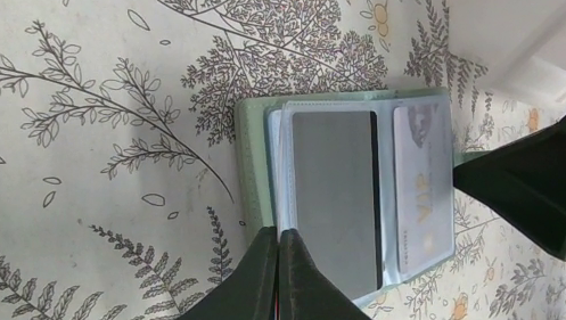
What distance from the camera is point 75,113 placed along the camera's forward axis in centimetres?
14.7

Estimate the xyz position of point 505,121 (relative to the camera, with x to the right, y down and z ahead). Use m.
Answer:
(0.161, -0.028, 0.353)

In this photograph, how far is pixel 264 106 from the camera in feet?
0.62

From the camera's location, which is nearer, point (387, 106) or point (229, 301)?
point (229, 301)

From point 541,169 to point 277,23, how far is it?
14.6 centimetres

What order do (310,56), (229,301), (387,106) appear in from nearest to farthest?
(229,301), (310,56), (387,106)

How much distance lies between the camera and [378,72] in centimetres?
24.9

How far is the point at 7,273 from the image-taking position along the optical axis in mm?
135

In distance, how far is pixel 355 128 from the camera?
0.22 meters

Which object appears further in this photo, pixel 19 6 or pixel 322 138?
pixel 322 138

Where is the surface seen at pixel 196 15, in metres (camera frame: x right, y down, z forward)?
(-0.031, -0.051, 0.175)

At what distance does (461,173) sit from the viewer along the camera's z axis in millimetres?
277

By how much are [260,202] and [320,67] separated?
0.229 feet

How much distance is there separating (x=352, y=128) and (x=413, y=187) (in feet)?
0.19

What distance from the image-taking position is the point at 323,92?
0.22 metres

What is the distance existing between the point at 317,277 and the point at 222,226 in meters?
0.09

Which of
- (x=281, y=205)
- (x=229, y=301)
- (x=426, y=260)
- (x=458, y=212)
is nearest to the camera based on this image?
(x=229, y=301)

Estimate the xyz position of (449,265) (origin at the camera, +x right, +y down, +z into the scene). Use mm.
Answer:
(104, 66, 302)

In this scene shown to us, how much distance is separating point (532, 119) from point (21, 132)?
37.2cm

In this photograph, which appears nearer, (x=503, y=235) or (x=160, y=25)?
(x=160, y=25)

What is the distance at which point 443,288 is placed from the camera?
29.8 centimetres

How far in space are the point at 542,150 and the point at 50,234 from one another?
0.710 ft

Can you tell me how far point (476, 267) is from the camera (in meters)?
0.33
